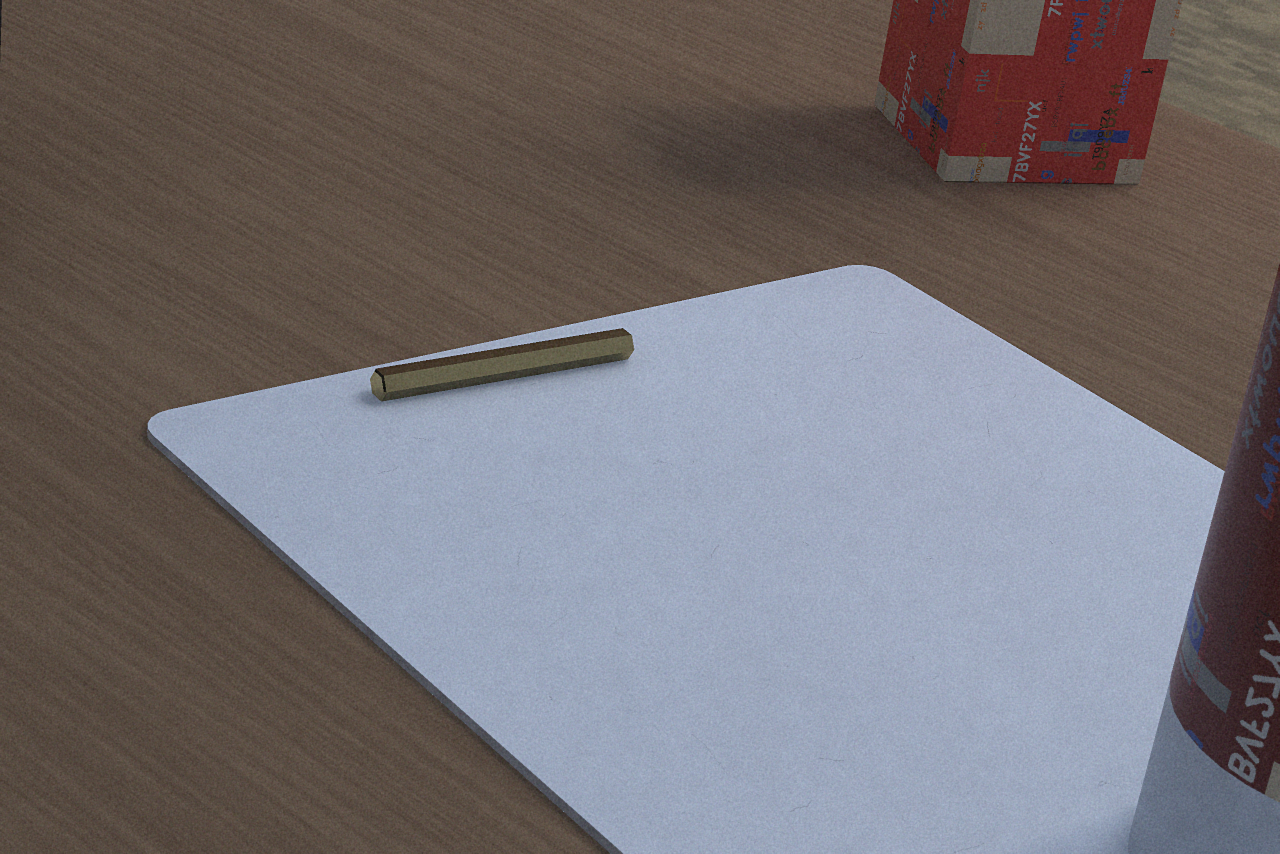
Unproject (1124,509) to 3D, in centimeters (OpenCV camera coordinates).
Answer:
(12.7, 2.2, 71.9)

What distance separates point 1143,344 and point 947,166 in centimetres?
12.0

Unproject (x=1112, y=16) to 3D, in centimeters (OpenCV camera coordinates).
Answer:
(15.5, -13.5, 90.2)

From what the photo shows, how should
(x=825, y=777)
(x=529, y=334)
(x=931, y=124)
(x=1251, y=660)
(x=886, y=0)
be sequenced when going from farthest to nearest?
(x=886, y=0)
(x=931, y=124)
(x=529, y=334)
(x=825, y=777)
(x=1251, y=660)

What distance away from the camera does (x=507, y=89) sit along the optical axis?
3.075 feet

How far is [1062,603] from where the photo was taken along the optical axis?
67.1 cm

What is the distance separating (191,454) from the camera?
67.9 cm

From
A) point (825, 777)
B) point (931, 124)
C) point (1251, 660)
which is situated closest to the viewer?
point (1251, 660)

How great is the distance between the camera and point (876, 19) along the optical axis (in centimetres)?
105.7

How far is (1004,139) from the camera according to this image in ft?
2.995

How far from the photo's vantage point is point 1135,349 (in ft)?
2.678

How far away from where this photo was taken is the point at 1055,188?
92.4 cm

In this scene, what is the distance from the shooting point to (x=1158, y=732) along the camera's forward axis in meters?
0.570

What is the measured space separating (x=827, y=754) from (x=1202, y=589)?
0.315ft

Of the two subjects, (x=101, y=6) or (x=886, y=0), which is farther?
(x=886, y=0)

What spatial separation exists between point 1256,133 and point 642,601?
3210 mm

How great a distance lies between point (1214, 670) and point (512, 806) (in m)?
0.146

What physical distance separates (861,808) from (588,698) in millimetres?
66

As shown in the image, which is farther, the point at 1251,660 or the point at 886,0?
the point at 886,0

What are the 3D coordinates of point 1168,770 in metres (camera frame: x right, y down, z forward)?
(0.107, 0.070, 0.558)

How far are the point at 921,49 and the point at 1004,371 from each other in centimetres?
18.4

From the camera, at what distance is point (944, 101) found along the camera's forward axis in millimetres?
913

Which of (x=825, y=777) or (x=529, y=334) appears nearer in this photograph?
(x=825, y=777)
